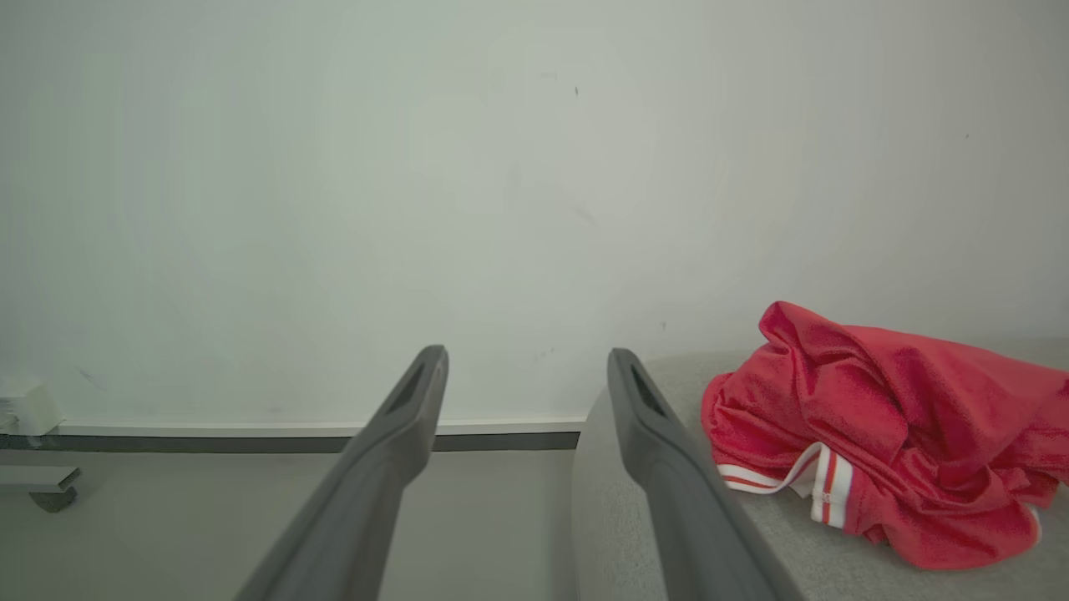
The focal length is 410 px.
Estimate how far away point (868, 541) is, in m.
0.205
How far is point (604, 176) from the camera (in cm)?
55.3
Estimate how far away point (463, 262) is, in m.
0.608
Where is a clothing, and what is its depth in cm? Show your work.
Location: (904, 424)
Endpoints: (860, 534), (913, 335)
Span in pixels = sqrt((913 - 860)^2 + (534 - 335)^2) = 206 px
True span ≈ 10.5 cm
Depth = focal length * true span / span in pixels = 410 * 10.5 / 206 = 20.9 cm
